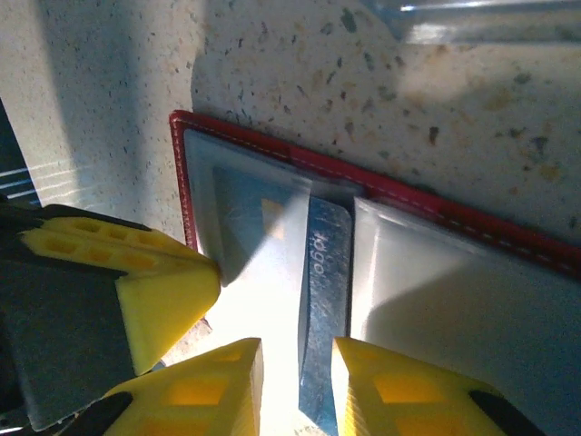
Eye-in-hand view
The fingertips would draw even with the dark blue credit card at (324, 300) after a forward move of 14 mm.
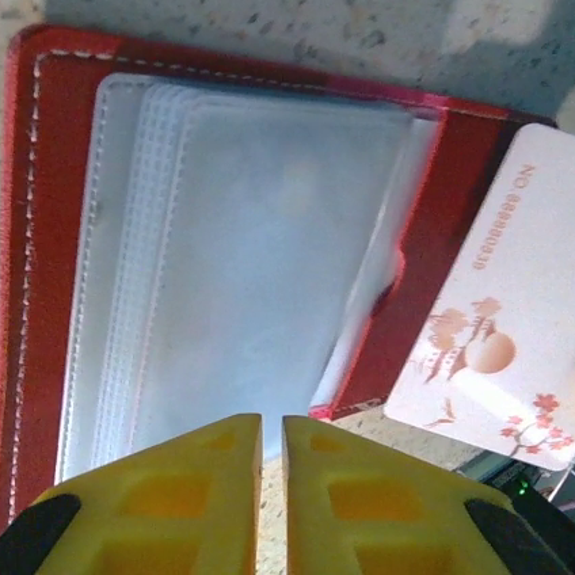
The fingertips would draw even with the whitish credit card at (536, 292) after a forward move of 44 mm.
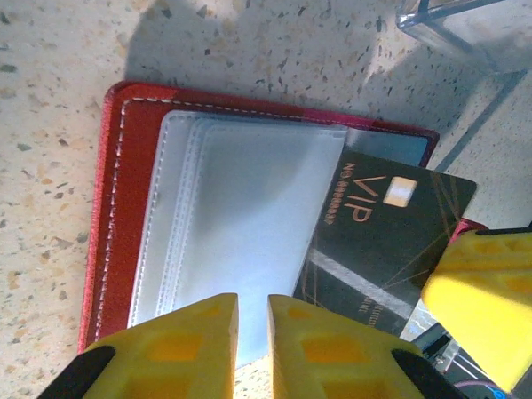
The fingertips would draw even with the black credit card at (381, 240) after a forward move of 45 mm.
